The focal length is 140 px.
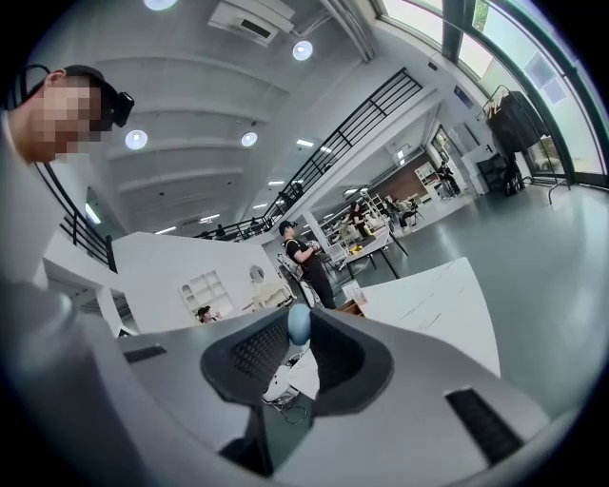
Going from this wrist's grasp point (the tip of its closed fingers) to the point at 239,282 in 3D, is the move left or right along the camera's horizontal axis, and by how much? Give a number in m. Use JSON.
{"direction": "left", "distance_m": 1.763}

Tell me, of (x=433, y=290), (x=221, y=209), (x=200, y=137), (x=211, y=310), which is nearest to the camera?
(x=433, y=290)

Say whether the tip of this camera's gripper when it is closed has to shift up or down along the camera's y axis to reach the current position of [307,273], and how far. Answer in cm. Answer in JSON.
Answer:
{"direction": "down", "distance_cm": 39.2}

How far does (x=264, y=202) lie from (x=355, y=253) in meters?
8.209

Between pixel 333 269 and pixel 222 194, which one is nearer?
pixel 333 269

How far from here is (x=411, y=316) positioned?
435 millimetres

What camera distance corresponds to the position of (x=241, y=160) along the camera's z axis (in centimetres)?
568.7

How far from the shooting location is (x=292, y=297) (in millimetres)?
4220

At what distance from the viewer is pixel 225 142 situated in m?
4.424

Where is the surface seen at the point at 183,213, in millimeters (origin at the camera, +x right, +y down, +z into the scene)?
(-6196, -1367, 6182)

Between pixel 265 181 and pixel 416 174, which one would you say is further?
pixel 265 181

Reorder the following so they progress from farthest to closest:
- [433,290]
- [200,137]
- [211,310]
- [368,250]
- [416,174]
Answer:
[416,174] → [200,137] → [211,310] → [368,250] → [433,290]

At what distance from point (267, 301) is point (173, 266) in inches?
104.41

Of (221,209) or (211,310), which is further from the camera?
(221,209)

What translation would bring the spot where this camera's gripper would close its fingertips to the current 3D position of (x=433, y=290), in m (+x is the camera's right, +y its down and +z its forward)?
(0.559, 0.161, 0.358)

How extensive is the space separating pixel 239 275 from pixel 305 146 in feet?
20.950

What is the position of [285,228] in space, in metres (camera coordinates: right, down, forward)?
(-0.232, -0.156, 2.008)

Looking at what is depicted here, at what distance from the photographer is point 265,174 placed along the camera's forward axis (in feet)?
20.762

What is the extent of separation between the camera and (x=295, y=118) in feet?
13.925

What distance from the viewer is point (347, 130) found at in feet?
11.654

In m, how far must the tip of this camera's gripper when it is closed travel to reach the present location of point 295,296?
4.479

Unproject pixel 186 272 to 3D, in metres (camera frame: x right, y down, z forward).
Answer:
(-2.870, 0.809, 2.946)

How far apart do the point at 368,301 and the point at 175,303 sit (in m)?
3.842

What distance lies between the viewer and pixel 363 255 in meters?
1.735

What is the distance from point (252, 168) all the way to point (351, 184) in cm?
466.2

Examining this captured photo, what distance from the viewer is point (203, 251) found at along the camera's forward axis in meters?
3.471

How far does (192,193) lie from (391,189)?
8.874 m
